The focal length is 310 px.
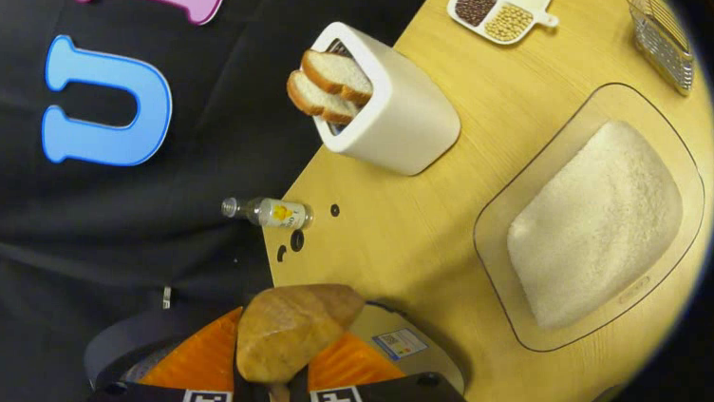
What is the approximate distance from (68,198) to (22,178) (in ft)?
0.48

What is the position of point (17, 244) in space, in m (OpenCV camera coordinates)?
(-0.902, 0.185, 0.432)

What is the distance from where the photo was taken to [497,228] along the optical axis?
1.099ft

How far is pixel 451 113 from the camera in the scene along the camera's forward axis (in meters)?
0.38

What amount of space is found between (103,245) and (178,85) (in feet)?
1.79

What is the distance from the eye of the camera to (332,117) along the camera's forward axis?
35.0 centimetres

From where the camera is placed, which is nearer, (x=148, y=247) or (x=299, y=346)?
(x=299, y=346)

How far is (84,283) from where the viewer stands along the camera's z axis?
0.62 m

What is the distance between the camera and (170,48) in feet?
1.32

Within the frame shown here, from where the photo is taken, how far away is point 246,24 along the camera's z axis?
43.5 centimetres

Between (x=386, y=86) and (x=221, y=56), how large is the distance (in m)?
0.36

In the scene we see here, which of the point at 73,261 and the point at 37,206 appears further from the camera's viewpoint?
the point at 73,261

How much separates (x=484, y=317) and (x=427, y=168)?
0.25m

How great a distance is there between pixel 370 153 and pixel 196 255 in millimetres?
676

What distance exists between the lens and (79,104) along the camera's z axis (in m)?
0.39

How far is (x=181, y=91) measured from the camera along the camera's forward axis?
0.48 meters

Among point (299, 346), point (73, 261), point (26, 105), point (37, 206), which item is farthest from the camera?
point (73, 261)

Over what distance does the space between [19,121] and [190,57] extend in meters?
0.44

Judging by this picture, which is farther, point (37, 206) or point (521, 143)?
point (37, 206)

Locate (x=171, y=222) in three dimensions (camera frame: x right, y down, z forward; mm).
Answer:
(-467, 74, 675)

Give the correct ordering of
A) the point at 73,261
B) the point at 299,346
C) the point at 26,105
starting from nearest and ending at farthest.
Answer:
the point at 299,346, the point at 26,105, the point at 73,261

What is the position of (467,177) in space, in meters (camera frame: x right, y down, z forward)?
(0.151, -0.032, 0.391)

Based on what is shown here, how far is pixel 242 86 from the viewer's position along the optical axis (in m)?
0.53
